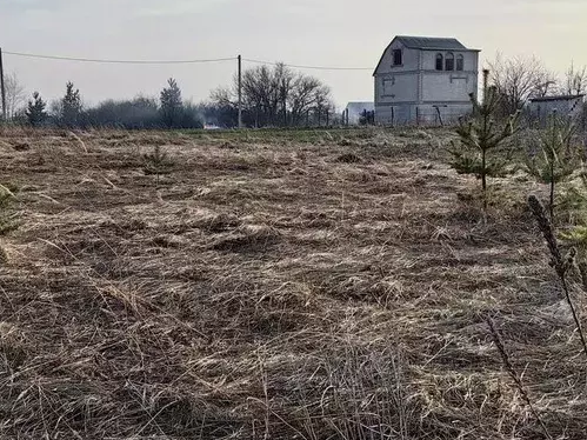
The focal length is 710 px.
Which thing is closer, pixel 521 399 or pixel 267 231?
pixel 521 399

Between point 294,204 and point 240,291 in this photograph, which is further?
point 294,204

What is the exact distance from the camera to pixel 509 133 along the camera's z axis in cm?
744

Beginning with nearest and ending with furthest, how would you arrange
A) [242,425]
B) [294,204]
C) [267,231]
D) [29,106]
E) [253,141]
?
1. [242,425]
2. [267,231]
3. [294,204]
4. [253,141]
5. [29,106]

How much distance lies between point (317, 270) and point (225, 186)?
13.2 feet

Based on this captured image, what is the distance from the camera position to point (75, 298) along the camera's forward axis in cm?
442

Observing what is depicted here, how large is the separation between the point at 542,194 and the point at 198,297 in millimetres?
5418

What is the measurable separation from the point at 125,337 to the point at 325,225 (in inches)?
136

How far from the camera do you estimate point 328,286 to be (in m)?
4.88

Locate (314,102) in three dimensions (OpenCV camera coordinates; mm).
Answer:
(1376, -7976, 49020)

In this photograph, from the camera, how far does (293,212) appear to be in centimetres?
762

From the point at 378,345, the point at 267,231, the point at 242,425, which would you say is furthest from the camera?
the point at 267,231

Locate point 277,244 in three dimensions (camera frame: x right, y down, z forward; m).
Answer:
(-0.15, 0.21, 6.14)

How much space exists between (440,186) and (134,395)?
7.53 m

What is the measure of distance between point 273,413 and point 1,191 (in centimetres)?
318

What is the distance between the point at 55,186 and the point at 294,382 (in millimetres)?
6367

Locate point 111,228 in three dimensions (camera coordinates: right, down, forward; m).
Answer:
(-1.69, 0.08, 6.51)

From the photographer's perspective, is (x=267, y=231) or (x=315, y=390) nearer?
(x=315, y=390)

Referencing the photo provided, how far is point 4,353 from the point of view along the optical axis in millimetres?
3554

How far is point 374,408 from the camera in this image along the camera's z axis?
305cm

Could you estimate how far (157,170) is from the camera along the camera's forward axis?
10051 mm

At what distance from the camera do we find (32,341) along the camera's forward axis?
3707 millimetres

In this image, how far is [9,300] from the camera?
170 inches
